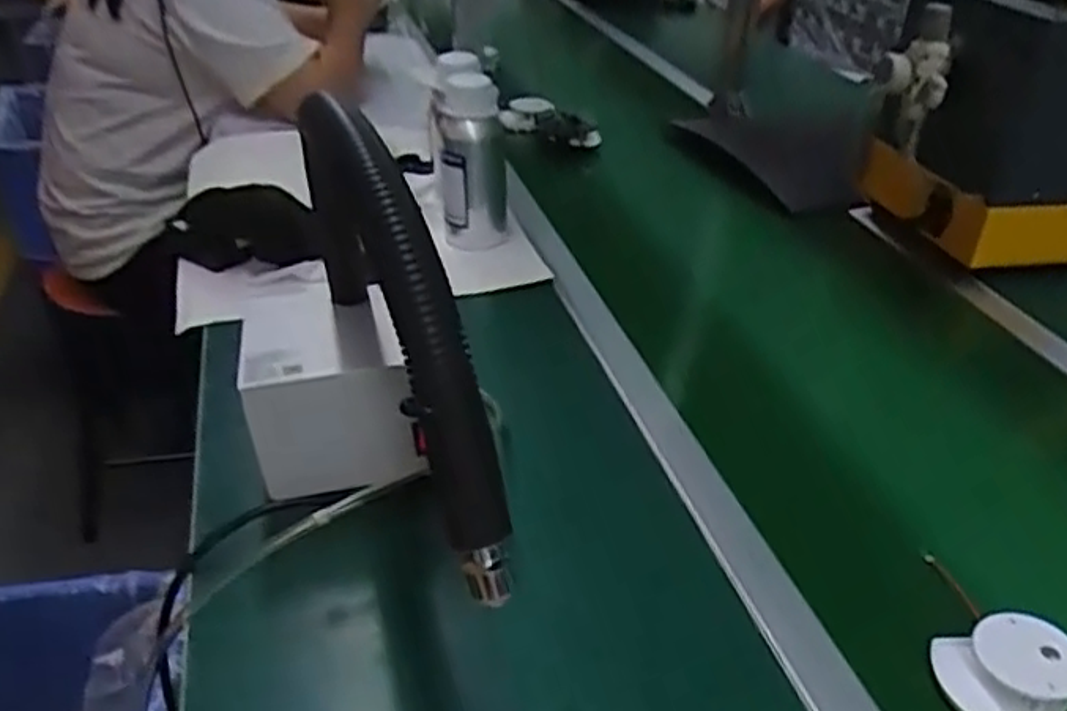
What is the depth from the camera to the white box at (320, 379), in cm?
68.0
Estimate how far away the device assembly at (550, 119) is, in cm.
137.5
